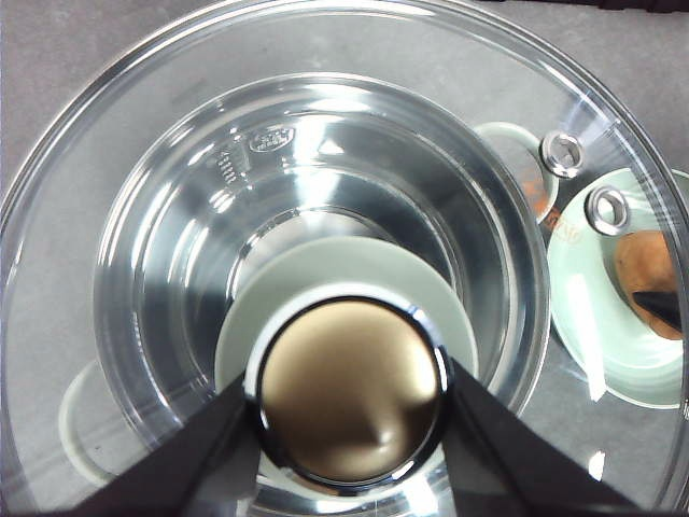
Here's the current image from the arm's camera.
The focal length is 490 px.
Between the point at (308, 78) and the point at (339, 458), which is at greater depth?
the point at (308, 78)
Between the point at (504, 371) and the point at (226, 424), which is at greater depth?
the point at (504, 371)
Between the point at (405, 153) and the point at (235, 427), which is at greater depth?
the point at (405, 153)
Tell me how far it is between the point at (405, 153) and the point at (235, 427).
0.241 m
